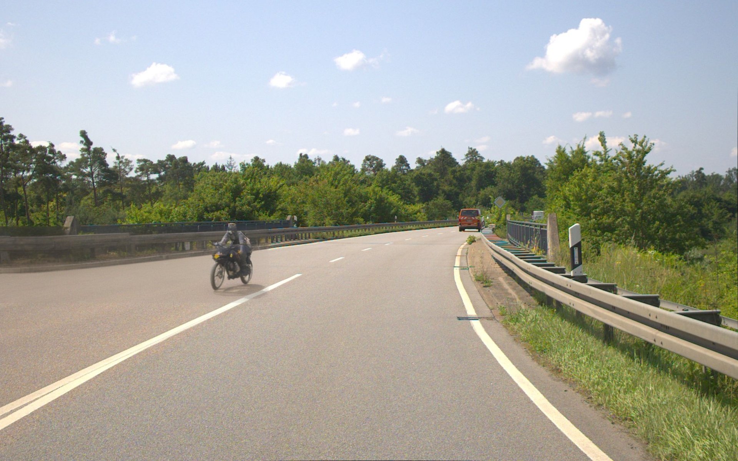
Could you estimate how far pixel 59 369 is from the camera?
492 inches

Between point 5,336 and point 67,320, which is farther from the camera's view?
point 67,320

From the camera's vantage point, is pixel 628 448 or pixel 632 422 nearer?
pixel 628 448

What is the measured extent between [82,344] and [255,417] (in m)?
5.67

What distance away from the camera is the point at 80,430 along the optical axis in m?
9.12

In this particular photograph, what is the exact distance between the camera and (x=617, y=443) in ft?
28.5

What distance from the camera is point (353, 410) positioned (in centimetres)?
1006

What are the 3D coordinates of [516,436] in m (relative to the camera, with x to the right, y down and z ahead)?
(1.02, 1.43, 8.98)

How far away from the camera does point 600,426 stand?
944 cm

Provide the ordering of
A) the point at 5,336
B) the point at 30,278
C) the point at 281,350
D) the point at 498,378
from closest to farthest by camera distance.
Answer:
the point at 498,378 → the point at 281,350 → the point at 5,336 → the point at 30,278

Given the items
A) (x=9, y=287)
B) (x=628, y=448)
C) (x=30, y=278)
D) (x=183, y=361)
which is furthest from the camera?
(x=30, y=278)

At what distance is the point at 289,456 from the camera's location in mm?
8208

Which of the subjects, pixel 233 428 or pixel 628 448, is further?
pixel 233 428

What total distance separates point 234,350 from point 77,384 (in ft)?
9.58

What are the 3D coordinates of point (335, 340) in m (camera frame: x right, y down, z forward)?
(-0.36, 1.34, 15.46)

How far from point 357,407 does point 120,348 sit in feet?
16.4

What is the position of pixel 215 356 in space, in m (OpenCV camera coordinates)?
(-1.57, 1.35, 13.69)

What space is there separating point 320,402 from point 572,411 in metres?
2.02

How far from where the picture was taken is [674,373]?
35.6 ft

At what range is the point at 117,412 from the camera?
32.5 ft

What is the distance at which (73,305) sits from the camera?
20.7m

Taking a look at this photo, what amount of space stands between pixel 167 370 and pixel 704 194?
6180cm

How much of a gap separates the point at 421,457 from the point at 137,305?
518 inches
